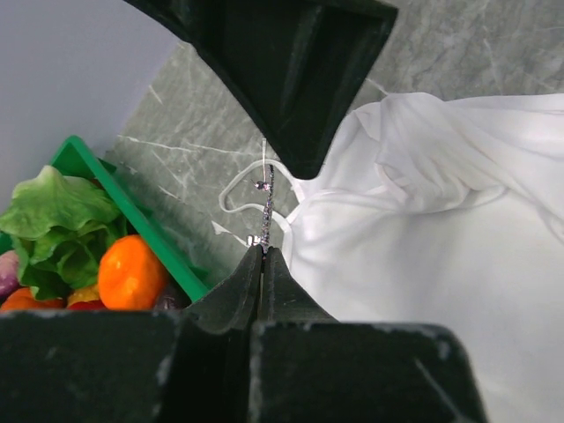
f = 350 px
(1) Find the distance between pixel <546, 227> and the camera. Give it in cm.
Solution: 22.0 centimeters.
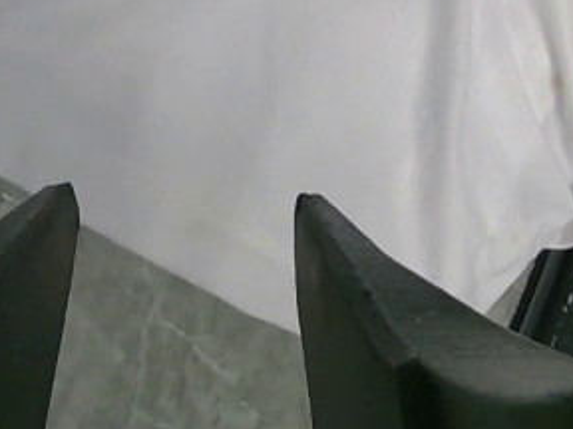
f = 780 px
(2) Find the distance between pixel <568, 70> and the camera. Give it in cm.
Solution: 39.1 centimeters.
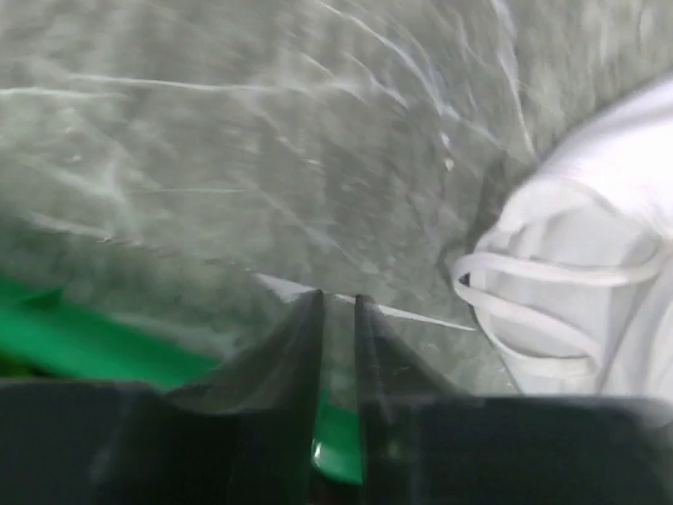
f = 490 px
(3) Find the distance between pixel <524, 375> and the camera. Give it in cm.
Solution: 21.0 centimeters.
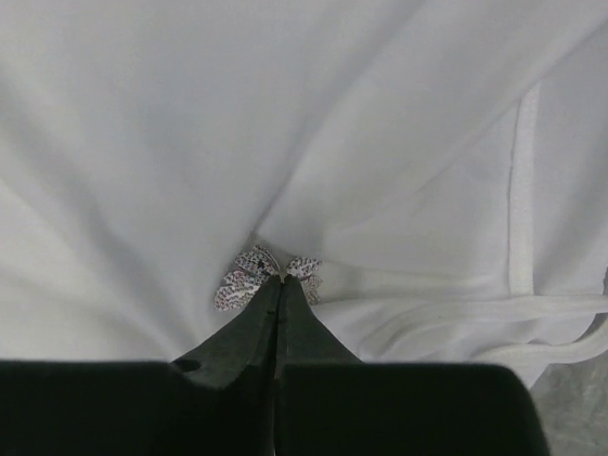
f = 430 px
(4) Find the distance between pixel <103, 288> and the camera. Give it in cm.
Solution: 14.9 centimeters.
